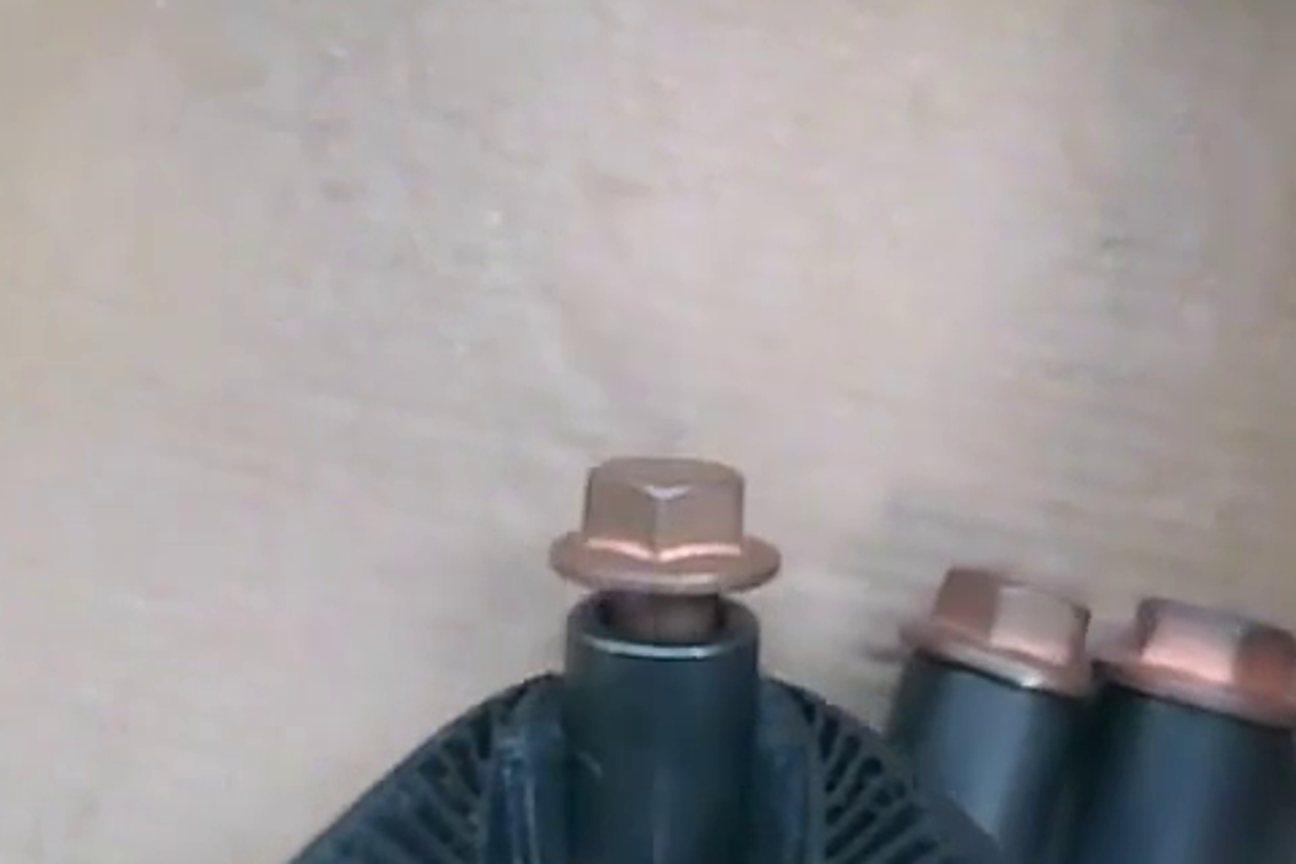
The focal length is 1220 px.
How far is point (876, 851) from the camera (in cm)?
10.0
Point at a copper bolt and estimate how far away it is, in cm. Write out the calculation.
Pixel: (1003, 625)
Edges: (934, 602), (1087, 655)
Apparent span = sqrt((1087 - 934)^2 + (655 - 602)^2) = 162 px
Real span: about 1.7 cm
Depth = focal length * real span / apparent span = 1220 * 1.7 / 162 = 12.8 cm
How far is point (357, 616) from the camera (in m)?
0.145
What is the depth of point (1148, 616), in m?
0.131
